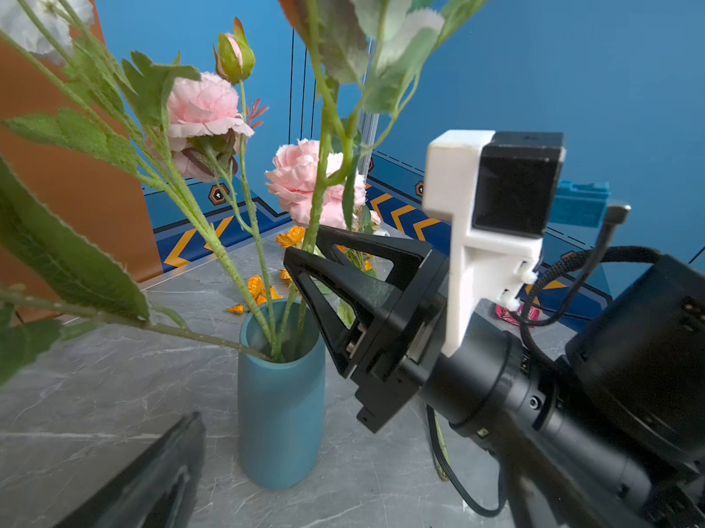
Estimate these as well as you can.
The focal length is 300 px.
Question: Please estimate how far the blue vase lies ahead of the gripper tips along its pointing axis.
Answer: About 11.0 cm

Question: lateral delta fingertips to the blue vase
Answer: Left by 5.5 cm

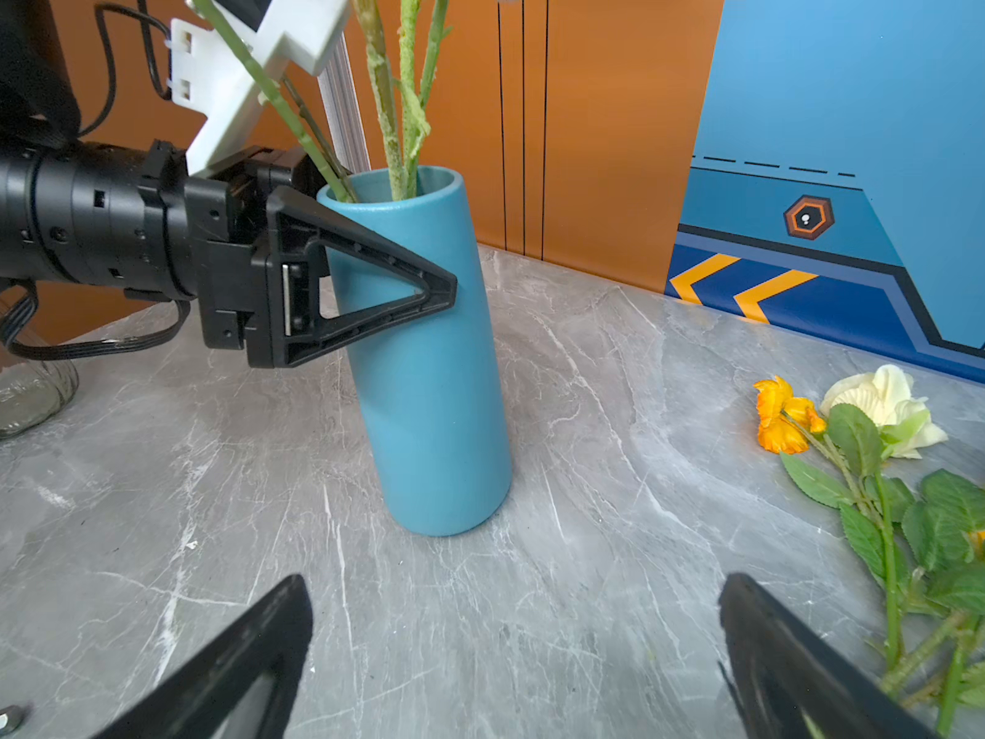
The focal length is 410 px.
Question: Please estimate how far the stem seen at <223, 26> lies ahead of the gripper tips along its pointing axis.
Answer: About 11.1 cm

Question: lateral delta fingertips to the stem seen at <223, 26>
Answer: Left by 9.6 cm

